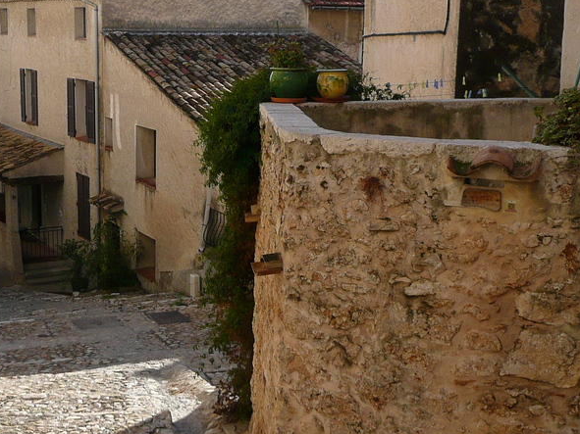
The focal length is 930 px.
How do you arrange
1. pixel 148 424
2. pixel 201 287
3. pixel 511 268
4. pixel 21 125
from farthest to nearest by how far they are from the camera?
pixel 21 125 > pixel 201 287 > pixel 148 424 > pixel 511 268

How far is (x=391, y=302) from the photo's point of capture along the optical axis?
16.1 ft

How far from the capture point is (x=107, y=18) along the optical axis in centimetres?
1773

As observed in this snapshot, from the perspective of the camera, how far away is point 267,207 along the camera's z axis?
6.18 m

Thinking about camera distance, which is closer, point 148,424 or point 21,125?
point 148,424

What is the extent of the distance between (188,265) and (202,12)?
5991mm

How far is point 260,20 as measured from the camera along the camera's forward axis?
64.3 ft

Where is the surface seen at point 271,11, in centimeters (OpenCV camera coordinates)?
(-40, -435, 1964)

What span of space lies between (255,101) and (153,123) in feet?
31.1

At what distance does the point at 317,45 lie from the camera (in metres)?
19.4

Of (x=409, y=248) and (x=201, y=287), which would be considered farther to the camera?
(x=201, y=287)

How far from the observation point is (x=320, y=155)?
492 centimetres

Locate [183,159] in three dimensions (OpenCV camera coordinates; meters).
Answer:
(-1.79, -0.97, 15.51)

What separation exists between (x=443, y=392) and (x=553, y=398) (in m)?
0.55

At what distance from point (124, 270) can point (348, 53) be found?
7.04m

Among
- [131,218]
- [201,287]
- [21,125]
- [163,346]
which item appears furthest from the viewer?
[21,125]

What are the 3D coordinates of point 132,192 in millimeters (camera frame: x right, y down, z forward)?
(-2990, -467, 17551)

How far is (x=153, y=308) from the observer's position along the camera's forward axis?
14591 mm

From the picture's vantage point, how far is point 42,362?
1107cm

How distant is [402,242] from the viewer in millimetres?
4817

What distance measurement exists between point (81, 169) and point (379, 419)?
15716mm

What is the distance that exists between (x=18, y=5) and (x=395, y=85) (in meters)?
12.8

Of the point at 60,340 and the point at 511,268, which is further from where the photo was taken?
the point at 60,340
